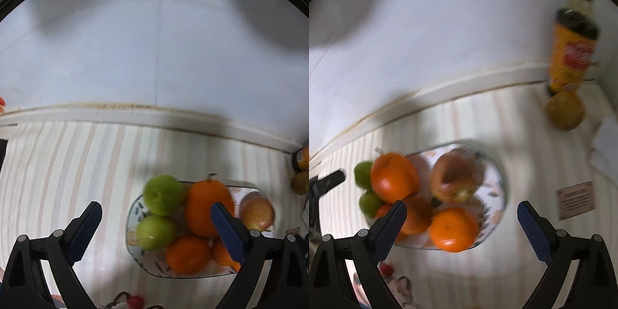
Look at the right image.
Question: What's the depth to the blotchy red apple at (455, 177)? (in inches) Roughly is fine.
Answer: 7 inches

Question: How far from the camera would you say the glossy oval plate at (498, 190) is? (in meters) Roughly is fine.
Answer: 0.20 meters

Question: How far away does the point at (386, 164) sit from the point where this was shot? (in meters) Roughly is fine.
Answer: 0.20 meters

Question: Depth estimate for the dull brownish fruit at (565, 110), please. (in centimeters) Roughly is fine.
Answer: 17 centimeters

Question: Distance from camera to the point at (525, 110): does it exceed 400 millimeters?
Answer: nope

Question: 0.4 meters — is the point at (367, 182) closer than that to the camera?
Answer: yep

